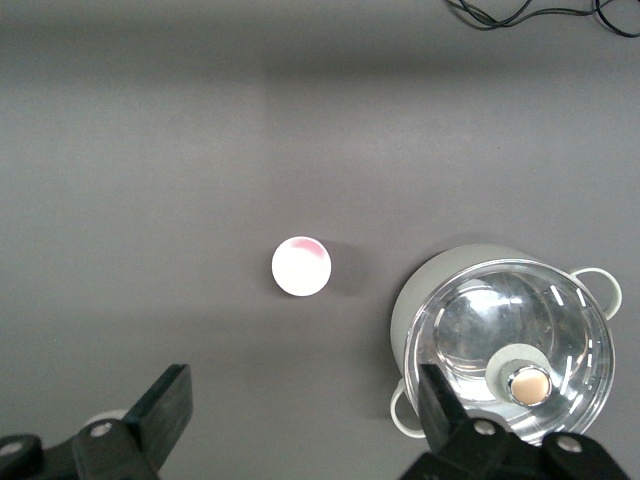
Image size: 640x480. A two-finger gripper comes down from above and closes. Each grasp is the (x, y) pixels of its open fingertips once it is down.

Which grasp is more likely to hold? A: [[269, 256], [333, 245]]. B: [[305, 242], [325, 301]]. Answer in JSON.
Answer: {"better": "A", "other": "finger_hits_object"}

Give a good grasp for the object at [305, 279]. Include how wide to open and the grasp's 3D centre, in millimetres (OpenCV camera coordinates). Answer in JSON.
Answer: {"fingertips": [[276, 244], [331, 280]], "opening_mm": 90, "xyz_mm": [-26, 29, 528]}

